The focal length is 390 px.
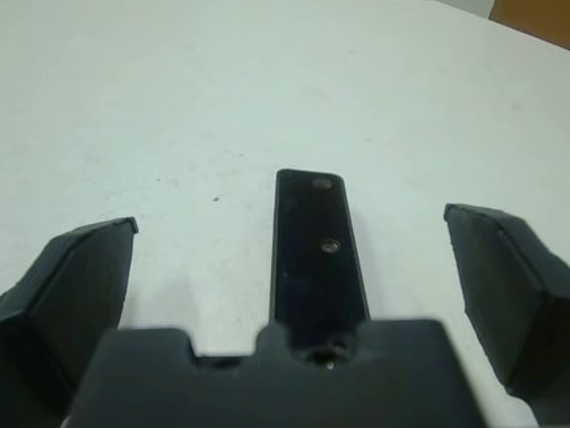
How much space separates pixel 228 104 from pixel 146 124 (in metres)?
0.057

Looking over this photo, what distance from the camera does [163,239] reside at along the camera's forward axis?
0.144 metres

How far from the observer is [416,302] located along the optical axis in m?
0.133

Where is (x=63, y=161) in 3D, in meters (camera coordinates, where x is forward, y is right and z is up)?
(0.179, -0.100, 0.024)

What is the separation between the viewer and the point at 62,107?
0.222 metres

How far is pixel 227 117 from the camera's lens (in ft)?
0.772

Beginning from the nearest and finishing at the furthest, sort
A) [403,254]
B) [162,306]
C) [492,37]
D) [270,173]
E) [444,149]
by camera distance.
[162,306]
[403,254]
[270,173]
[444,149]
[492,37]

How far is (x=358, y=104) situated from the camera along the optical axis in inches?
10.99

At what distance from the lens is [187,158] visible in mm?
193

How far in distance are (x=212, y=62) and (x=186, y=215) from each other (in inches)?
7.75

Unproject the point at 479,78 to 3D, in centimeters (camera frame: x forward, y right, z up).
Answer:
(36.5, 17.9, 12.4)

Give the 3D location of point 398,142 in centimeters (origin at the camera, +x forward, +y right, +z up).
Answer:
(23.5, 6.7, 4.2)

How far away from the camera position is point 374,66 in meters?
0.355

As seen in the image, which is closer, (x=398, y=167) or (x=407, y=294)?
(x=407, y=294)

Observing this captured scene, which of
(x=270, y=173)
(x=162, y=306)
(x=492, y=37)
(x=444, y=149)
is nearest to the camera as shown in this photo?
(x=162, y=306)

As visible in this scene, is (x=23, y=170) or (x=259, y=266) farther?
(x=23, y=170)

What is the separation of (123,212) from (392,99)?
0.218 meters

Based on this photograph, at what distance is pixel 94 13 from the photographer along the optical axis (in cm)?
37.3

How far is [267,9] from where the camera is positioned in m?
0.473

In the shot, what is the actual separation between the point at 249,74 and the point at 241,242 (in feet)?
0.630

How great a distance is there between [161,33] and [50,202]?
252mm

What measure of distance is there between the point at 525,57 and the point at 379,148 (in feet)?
1.167

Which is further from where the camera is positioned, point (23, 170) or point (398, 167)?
point (398, 167)
